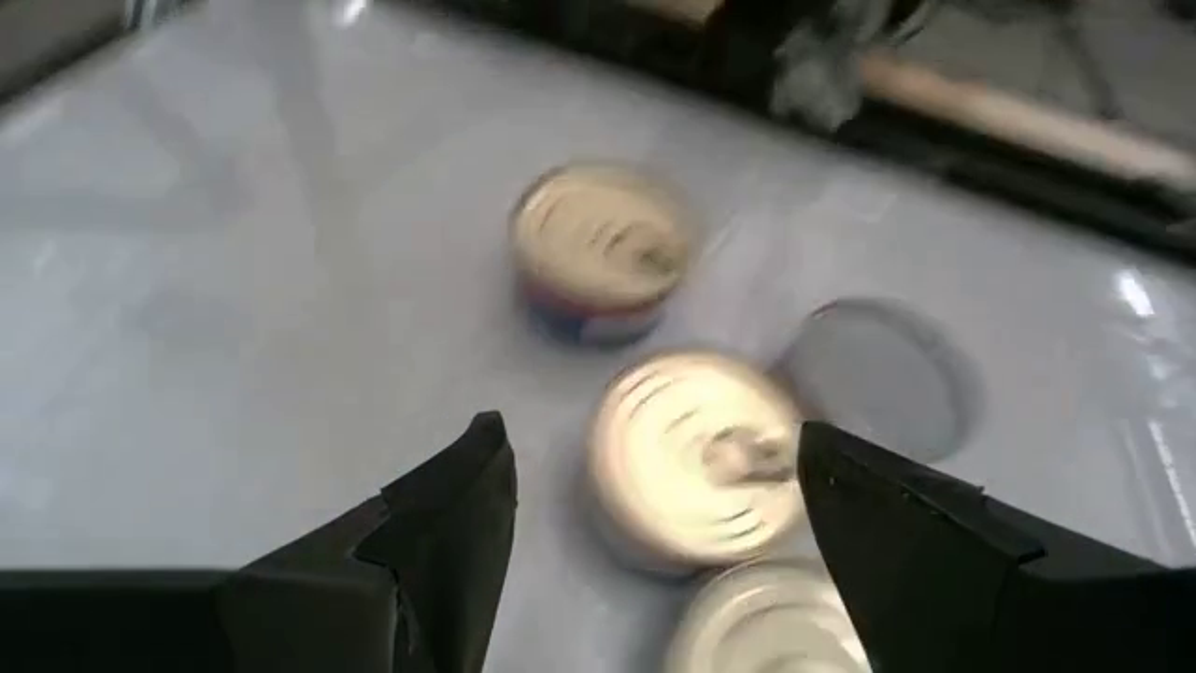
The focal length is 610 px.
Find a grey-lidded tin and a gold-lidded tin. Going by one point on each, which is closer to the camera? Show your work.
Grey-lidded tin: at (600, 217), depth ≈ 28.6 cm
Gold-lidded tin: at (696, 419), depth ≈ 22.9 cm
Depths: 22.9 < 28.6
Closer to the camera: gold-lidded tin
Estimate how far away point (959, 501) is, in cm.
7.2
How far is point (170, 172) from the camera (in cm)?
31.3
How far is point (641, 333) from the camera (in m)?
0.282
